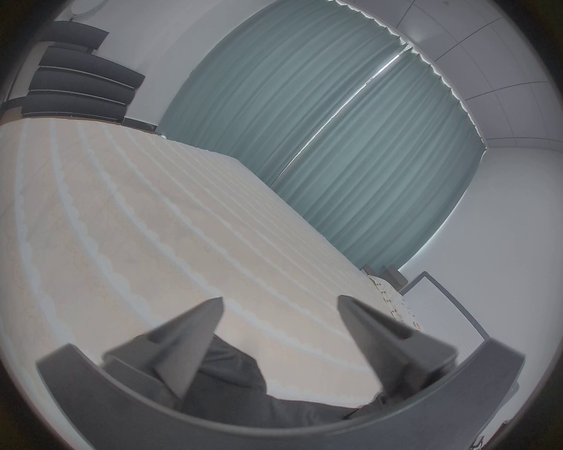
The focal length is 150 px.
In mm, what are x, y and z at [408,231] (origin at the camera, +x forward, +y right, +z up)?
(1354, 1392, -70)

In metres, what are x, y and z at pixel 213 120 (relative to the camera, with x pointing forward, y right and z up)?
(1.302, -0.699, 1.077)

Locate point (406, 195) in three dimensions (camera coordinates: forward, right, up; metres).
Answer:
(1.255, 1.276, 0.298)

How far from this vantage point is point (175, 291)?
0.142m

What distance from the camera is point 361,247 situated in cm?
147.2

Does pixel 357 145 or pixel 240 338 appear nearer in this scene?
pixel 240 338

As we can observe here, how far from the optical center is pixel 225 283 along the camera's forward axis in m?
0.203

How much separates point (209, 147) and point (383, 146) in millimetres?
1718

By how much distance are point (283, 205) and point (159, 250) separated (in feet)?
2.754

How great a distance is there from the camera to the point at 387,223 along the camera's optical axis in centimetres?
136.4

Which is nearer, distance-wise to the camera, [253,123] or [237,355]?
[237,355]

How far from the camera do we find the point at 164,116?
132.6 cm

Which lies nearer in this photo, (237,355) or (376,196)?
(237,355)

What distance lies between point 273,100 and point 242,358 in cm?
169.9

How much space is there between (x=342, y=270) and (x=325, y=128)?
3.960 feet

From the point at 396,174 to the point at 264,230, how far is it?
149.1 centimetres

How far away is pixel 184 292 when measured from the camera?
149 millimetres

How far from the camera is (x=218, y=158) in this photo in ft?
2.473

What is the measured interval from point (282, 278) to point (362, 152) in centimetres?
141.0

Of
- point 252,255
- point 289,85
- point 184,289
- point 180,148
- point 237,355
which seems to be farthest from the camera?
point 289,85

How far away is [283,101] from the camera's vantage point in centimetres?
118.3

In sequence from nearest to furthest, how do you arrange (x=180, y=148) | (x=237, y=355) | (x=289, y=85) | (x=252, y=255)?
(x=237, y=355)
(x=252, y=255)
(x=180, y=148)
(x=289, y=85)

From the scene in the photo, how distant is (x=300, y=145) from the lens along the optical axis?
128.1cm
